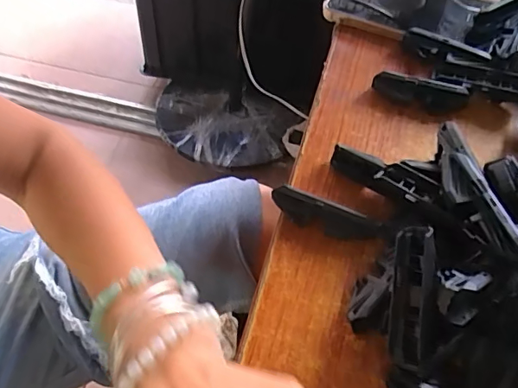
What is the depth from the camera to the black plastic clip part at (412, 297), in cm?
26.9
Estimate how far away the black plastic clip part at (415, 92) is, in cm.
39.6
